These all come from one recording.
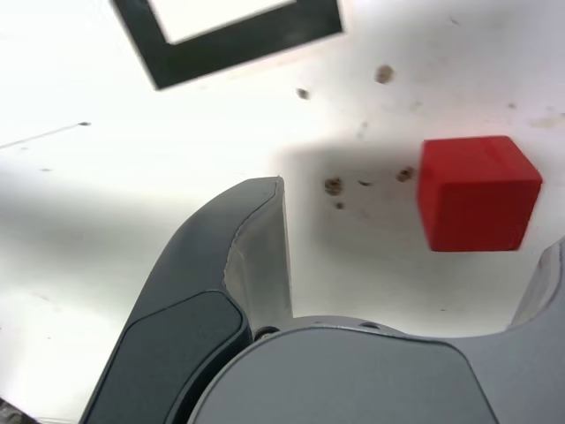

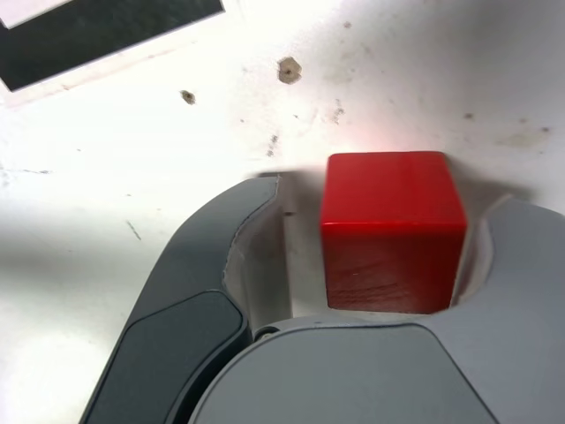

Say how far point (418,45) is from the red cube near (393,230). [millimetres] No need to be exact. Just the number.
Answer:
57
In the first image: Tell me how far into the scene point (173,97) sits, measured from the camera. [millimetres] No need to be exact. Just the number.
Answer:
179
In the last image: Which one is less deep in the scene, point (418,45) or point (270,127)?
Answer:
point (418,45)
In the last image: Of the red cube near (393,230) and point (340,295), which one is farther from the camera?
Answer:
point (340,295)
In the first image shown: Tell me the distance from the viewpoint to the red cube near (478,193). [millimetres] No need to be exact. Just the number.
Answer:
138
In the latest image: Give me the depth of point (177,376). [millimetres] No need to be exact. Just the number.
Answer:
61
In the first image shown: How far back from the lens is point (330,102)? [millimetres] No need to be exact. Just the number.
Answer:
169
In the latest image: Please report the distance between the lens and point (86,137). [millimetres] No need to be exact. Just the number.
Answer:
145
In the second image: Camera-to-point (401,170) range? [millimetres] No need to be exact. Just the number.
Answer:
111
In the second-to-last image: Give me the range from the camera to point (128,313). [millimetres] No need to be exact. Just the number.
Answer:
311
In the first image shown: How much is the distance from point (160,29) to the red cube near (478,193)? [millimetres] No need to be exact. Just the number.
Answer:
158
